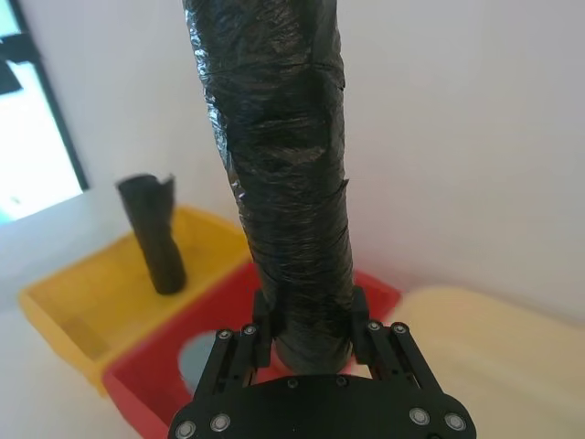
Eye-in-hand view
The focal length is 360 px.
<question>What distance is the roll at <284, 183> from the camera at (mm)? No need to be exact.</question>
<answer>118</answer>
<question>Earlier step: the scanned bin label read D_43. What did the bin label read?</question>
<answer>D_43</answer>
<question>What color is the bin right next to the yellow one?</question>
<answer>Red</answer>
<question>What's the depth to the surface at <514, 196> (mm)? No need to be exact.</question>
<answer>358</answer>
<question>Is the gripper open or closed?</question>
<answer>Closed around an object</answer>
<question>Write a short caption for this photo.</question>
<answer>A gripper holds a black plastic-wrapped cylinder in front of colored bins.</answer>
